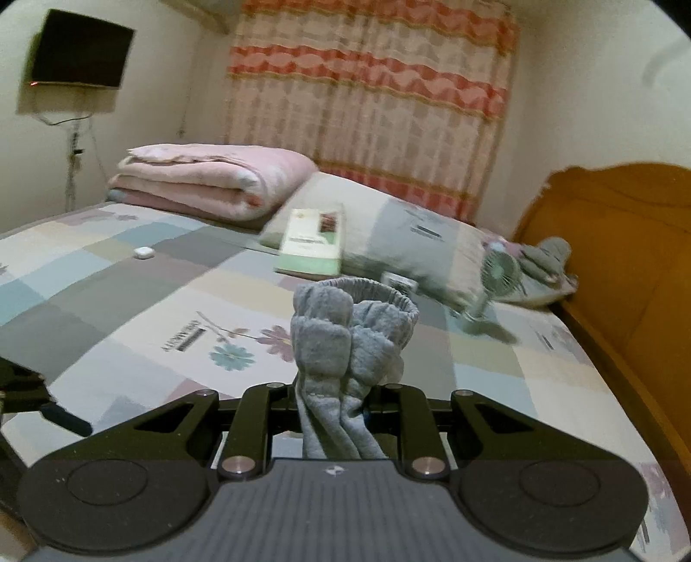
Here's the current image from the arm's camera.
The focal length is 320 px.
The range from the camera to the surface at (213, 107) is 94 in.
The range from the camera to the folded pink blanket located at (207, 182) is 41 in.
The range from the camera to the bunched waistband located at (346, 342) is 4 in.
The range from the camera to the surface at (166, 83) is 72 in.
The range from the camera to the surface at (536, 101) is 73 in.
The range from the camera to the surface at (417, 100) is 83 in.
